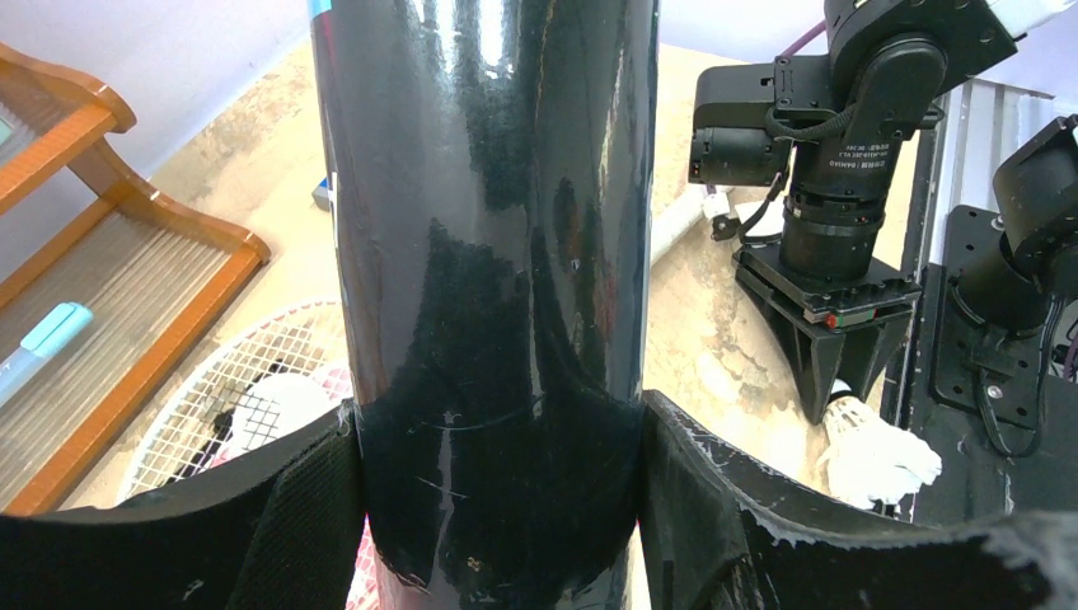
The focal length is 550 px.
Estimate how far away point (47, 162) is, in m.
0.336
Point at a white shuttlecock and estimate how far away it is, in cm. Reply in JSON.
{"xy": [881, 463], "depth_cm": 34.1}
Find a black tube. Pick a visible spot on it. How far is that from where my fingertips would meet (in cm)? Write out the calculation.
Where the fingertips would meet: at (518, 402), depth ≈ 14.8 cm
Black tube: at (488, 95), depth ≈ 8.1 cm
Ahead = object depth - fingertip depth = 8.1 - 14.8 = -6.7 cm
Right of the fingertips ≈ -0.1 cm
Down from the fingertips ≈ -5.7 cm
Distance = sqrt(ahead^2 + right^2 + down^2) = sqrt((-6.7)^2 + (-0.1)^2 + (-5.7)^2) = 8.8 cm
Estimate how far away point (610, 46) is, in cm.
8.5
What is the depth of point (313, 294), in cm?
46.5
